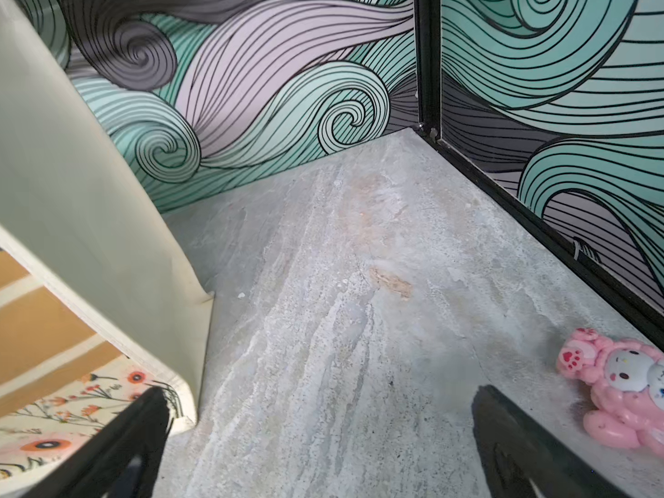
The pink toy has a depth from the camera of 7 inches.
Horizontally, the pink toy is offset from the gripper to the right.
